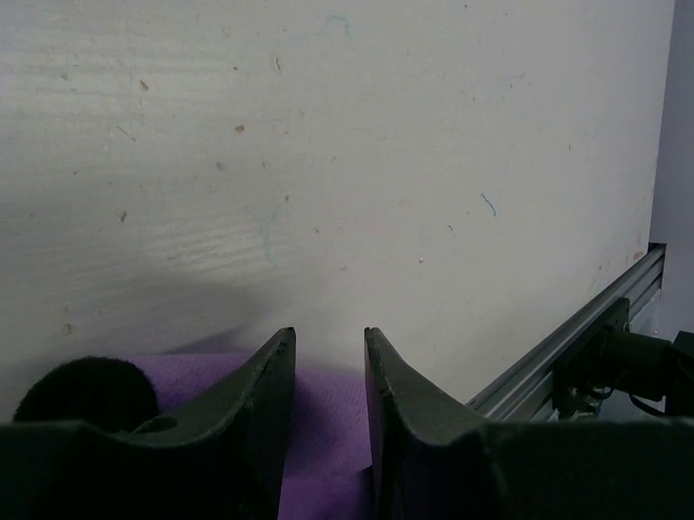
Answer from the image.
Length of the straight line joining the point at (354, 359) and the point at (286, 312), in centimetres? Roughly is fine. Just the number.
5

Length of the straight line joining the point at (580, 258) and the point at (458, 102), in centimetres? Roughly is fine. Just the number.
25

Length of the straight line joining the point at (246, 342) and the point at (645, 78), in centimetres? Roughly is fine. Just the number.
54

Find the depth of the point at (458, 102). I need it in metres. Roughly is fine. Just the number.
0.24

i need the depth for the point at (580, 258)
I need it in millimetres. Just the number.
409

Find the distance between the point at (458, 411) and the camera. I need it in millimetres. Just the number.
77

